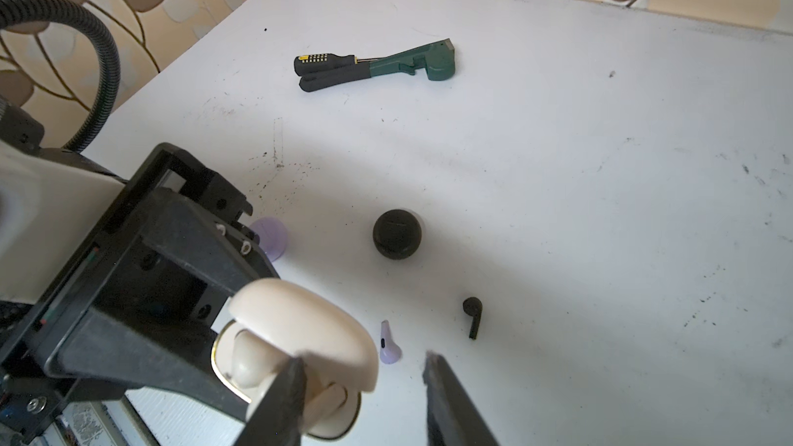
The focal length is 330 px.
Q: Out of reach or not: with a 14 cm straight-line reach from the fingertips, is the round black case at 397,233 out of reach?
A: yes
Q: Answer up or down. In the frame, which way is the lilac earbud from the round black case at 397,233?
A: down
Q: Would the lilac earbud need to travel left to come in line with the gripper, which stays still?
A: yes
